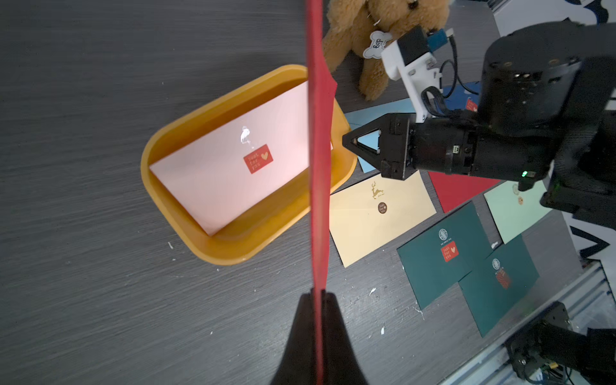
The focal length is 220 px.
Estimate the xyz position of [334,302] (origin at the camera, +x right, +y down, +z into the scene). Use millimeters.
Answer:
(9, 44, 87)

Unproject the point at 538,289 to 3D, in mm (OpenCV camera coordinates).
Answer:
(500, 215, 475)

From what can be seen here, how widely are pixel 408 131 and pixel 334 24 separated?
0.608 feet

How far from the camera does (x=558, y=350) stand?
403mm

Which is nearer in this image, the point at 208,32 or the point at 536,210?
the point at 208,32

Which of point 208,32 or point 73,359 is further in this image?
point 208,32

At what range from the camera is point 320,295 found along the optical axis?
0.086 m

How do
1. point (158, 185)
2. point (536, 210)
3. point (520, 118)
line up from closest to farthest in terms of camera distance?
point (520, 118), point (158, 185), point (536, 210)

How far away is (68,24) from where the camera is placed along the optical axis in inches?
11.43

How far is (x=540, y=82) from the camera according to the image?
0.460 ft

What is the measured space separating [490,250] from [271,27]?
1.956 ft

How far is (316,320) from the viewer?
0.250 feet

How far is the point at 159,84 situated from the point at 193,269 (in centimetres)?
25.2

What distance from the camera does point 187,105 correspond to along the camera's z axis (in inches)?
12.54

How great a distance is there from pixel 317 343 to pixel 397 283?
35.7cm

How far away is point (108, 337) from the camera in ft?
0.817

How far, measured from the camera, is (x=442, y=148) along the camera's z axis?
0.695 ft

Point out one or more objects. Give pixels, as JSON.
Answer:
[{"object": "red envelope", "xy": [319, 167]}]
